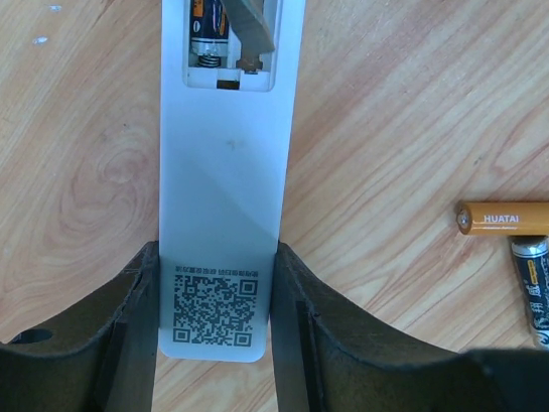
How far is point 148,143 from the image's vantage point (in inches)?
5.46

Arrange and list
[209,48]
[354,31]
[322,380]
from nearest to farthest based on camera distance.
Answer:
[322,380] → [209,48] → [354,31]

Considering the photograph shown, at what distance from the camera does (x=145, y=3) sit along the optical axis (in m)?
0.125

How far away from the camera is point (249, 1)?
0.348 feet

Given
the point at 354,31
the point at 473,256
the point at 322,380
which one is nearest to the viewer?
the point at 322,380

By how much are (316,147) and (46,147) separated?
0.089 m

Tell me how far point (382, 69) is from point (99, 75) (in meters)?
0.087

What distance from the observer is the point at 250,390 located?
0.565 ft

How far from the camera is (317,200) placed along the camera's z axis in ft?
0.484

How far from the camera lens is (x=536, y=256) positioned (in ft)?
0.482

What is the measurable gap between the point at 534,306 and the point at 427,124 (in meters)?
0.071

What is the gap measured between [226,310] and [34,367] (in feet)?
0.312

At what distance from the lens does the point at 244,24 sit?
10.7 centimetres

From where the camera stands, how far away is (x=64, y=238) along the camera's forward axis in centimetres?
14.8

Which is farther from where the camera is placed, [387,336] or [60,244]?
[60,244]

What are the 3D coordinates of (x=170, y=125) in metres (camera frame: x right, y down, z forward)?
(-0.028, -0.022, 0.115)

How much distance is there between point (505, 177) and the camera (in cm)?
14.8

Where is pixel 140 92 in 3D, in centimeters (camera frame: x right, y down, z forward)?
(-4.3, -3.6, 13.3)

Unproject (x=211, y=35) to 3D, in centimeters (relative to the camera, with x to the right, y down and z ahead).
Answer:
(-1.6, -4.3, 10.9)

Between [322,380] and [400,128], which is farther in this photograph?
[400,128]

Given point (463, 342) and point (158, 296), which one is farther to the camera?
point (463, 342)

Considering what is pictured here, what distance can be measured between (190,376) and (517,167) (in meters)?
0.137

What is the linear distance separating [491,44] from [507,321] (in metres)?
0.096
